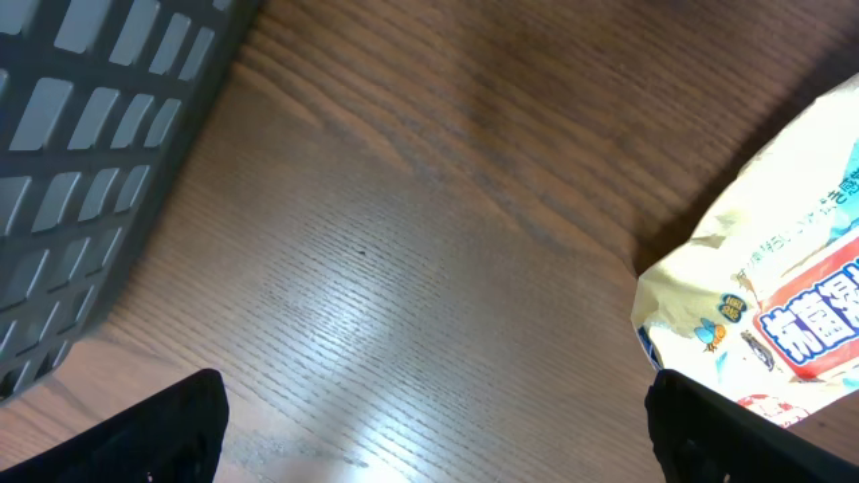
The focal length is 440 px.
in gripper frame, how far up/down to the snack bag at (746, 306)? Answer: The up/down offset of the snack bag at (746, 306) from the tool axis, in the gripper's frame, is 5.2 cm down.
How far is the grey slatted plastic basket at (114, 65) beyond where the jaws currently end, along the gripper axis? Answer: Roughly 9.4 cm.
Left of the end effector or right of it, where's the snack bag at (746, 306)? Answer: Right, judging by the image.
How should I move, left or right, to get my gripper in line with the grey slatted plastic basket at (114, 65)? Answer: The answer is left.
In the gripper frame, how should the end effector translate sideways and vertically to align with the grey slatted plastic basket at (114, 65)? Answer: You'd move 11.2 cm to the left and 6.1 cm up.
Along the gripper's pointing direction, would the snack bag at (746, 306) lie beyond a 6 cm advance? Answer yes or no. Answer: yes
